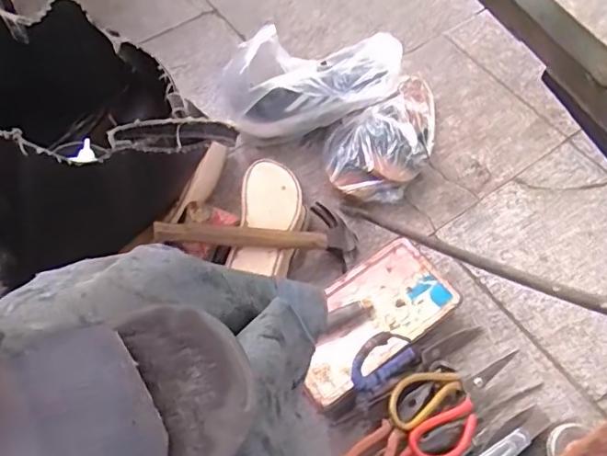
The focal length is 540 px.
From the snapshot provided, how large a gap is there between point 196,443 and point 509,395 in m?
0.53

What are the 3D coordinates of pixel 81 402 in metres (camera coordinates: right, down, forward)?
(-0.090, 0.071, 0.220)

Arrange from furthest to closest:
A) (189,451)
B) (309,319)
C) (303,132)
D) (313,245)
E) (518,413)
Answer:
(303,132), (313,245), (518,413), (309,319), (189,451)

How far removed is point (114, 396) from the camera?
21.9cm

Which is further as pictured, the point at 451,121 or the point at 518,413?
the point at 451,121

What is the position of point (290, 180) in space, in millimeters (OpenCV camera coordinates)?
(-19, -66, 756)

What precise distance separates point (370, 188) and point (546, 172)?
0.28 metres

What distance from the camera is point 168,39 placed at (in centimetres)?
95.7

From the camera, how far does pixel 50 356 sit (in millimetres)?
231

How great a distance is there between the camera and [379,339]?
0.61 metres

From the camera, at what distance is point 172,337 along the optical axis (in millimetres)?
237

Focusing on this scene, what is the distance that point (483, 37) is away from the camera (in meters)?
0.93

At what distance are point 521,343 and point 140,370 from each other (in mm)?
575

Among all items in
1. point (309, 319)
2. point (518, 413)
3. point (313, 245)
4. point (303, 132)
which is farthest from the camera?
point (303, 132)

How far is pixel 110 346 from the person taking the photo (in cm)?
22.9

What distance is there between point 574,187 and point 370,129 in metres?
0.32

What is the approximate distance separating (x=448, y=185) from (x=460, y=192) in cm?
2.0

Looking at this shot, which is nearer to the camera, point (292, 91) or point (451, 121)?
point (292, 91)

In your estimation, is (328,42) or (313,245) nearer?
(313,245)

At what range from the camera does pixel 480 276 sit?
0.72m

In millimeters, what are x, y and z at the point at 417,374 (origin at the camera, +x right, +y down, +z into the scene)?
(134, 173, 636)

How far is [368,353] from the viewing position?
609 mm

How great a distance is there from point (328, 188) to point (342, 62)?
18.2 cm
